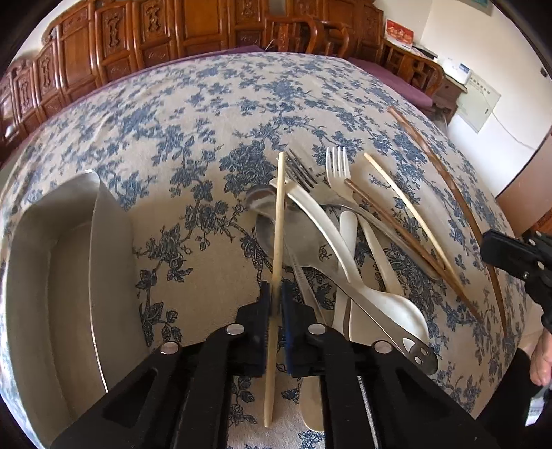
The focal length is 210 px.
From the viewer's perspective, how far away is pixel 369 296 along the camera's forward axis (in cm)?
12.9

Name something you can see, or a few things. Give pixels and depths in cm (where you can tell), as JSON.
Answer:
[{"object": "metal holder", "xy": [69, 262]}, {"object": "pale chopstick", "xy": [277, 220], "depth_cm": 13.7}]

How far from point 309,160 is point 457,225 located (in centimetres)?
19.4

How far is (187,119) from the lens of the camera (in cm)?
22.2

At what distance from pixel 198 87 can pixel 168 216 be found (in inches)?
10.26

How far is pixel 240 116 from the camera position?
22.9 cm

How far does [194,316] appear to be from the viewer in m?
0.122

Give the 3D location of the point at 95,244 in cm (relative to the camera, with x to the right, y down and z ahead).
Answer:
(-9.7, 0.5, 8.4)

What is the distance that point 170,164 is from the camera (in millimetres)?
182

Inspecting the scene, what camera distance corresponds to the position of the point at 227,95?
0.259 m

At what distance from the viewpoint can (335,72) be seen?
0.373 metres

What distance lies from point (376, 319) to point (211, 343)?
0.101 meters

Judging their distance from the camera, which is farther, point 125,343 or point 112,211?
point 112,211

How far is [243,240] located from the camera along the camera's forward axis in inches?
5.96

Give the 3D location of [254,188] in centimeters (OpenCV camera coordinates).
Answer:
(-1.7, -3.9, 17.4)

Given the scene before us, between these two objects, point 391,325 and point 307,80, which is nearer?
point 391,325

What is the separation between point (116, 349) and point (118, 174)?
7.08 inches

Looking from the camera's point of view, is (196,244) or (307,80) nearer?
(196,244)
